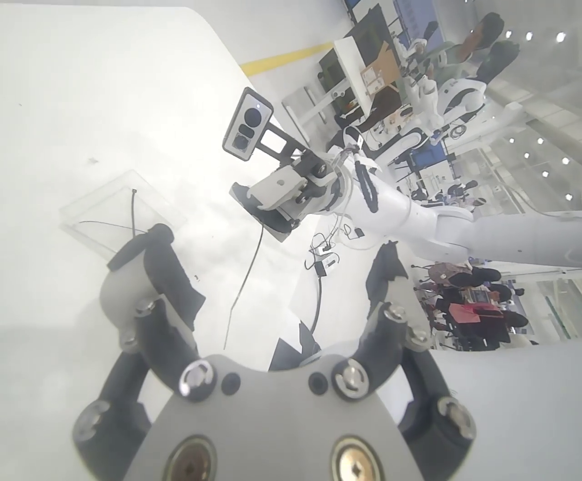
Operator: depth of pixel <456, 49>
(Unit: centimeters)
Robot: 201.7 centimeters.
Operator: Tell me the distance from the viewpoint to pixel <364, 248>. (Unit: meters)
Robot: 2.493 meters.
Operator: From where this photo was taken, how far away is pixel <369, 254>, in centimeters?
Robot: 255.2 centimeters.
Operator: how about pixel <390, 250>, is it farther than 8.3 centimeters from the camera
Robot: Yes.
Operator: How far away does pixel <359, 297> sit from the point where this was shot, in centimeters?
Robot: 210.4 centimeters.
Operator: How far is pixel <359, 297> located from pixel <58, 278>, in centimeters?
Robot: 223.6 centimeters.
